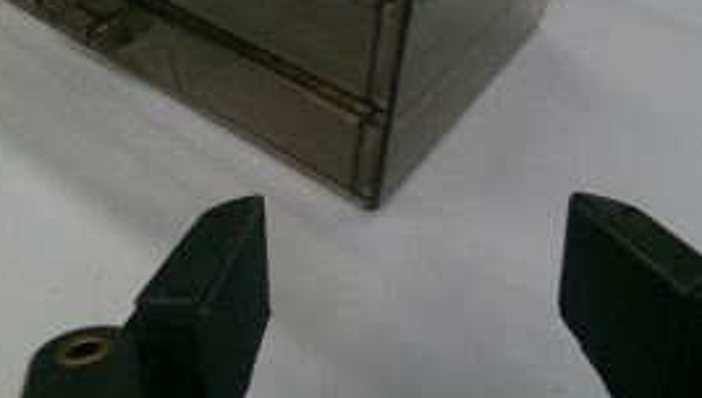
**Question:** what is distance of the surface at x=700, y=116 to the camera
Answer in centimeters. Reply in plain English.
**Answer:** Looking through the camera, the surface at x=700, y=116 is about 21 cm away.

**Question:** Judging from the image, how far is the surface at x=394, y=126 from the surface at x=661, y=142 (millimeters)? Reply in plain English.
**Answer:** The real-world distance between the surface at x=394, y=126 and the surface at x=661, y=142 is approximately 115 mm.

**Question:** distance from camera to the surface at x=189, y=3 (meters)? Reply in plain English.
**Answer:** Looking through the camera, the surface at x=189, y=3 is about 0.16 m away.

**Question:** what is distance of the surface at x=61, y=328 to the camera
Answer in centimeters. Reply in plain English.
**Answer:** The surface at x=61, y=328 is at a depth of 14 cm.

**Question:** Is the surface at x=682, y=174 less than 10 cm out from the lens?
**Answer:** No

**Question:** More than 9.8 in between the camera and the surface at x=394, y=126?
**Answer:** No

